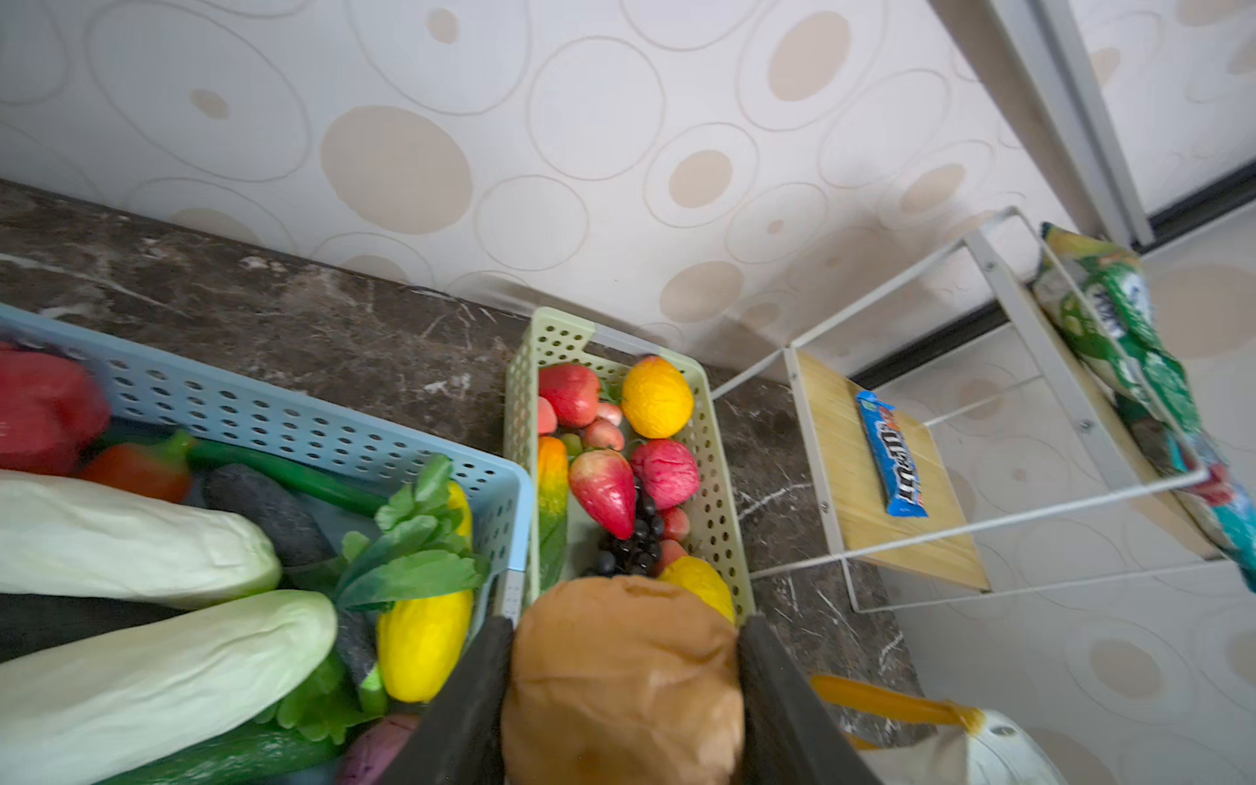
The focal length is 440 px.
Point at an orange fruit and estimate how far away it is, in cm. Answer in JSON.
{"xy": [656, 404], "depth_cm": 41.6}
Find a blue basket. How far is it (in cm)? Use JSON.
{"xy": [163, 388], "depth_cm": 23.3}
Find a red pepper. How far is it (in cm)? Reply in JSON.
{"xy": [146, 470], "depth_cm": 23.0}
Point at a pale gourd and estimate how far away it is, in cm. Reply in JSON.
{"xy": [106, 701], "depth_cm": 16.2}
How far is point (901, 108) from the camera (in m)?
0.36
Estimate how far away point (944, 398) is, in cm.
70.5
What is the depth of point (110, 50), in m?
0.25
